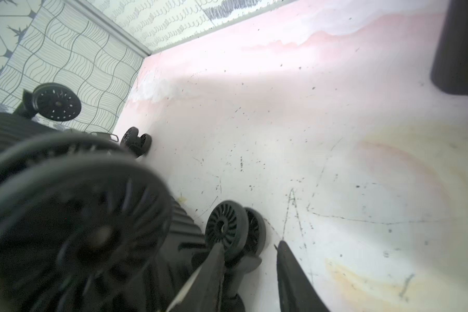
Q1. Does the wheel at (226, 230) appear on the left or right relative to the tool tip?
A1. left

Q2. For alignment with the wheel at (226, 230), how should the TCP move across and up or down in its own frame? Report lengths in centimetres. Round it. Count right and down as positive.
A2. -2, 4

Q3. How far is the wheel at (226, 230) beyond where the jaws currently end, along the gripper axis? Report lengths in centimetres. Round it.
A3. 5

